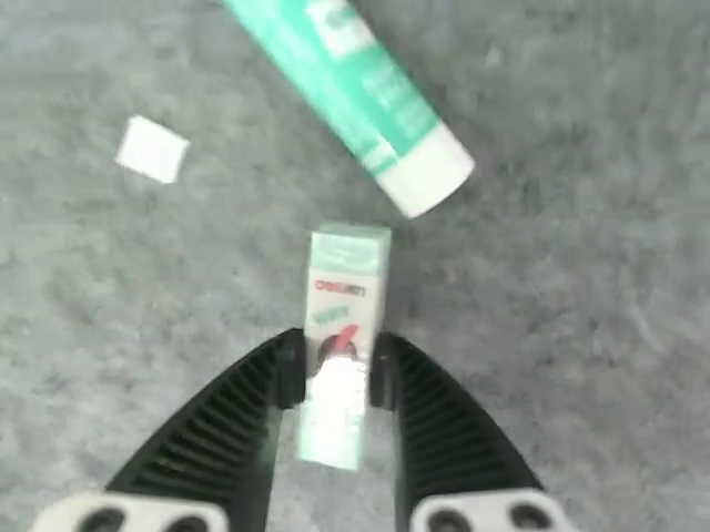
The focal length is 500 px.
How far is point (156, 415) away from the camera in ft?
0.510

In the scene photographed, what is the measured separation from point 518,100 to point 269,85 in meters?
0.061

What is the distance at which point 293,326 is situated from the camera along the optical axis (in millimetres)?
144

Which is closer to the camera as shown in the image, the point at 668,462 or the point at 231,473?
the point at 231,473

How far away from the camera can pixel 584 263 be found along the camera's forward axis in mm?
132

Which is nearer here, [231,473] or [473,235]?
[231,473]

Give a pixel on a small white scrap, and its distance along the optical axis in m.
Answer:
(153,150), 0.132 m

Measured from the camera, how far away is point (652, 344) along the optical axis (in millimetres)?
138

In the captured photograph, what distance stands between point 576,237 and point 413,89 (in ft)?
0.186

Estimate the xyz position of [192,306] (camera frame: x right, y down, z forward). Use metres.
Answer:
(-0.045, 0.013, 0.144)

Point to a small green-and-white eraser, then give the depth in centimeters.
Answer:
(342, 290), 12.1 centimeters

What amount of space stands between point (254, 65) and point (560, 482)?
149mm

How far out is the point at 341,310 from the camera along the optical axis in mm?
122

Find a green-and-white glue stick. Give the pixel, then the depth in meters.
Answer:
[355, 100], 0.113 meters

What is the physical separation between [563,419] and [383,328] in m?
0.059

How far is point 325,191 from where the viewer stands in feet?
0.441

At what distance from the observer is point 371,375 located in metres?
0.126

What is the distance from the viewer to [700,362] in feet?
0.457

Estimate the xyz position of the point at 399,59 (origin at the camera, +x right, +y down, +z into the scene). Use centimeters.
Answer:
(1.2, -4.9, 12.4)
